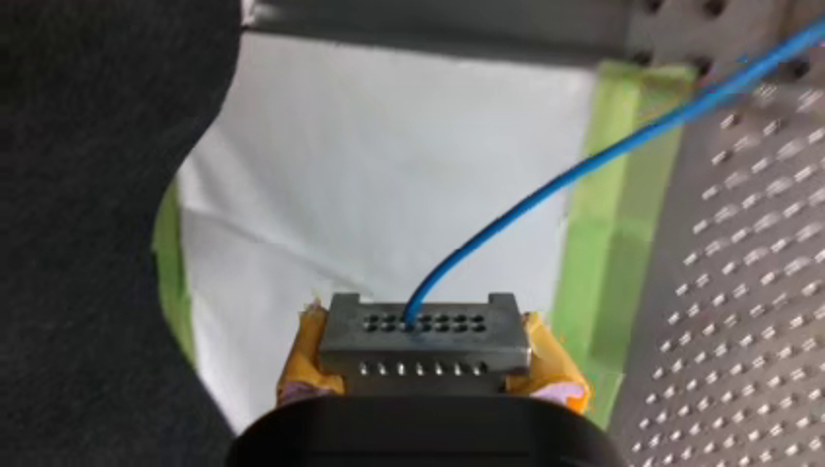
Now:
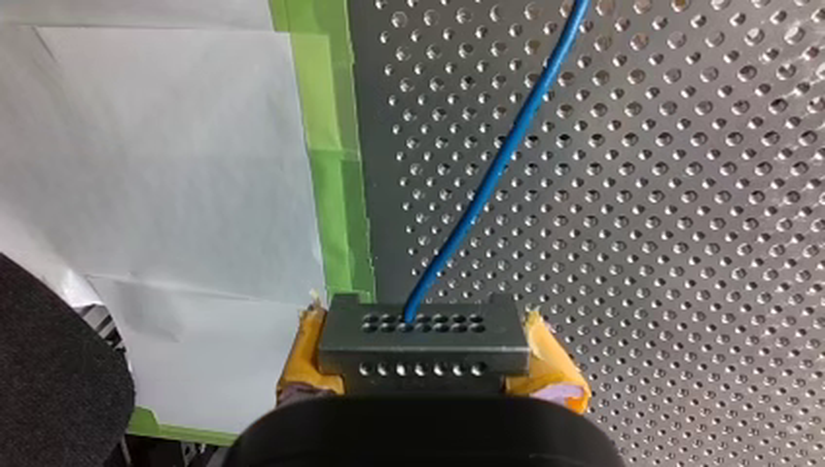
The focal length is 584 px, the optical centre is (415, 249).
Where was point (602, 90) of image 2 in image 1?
out of view
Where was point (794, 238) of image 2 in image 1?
out of view
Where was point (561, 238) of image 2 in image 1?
out of view
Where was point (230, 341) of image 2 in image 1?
out of view
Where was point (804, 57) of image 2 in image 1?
out of view
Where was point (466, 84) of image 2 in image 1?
out of view
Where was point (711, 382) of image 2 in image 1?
out of view
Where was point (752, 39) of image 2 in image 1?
out of view
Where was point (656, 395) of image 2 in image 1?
out of view
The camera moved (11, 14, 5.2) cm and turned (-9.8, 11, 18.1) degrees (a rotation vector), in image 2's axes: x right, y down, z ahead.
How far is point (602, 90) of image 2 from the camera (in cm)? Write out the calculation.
In image 1: out of view, so can't triangulate
Depth ≈ 35.8 cm
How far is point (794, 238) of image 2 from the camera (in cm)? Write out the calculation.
In image 1: out of view, so can't triangulate
Depth ≈ 38.9 cm
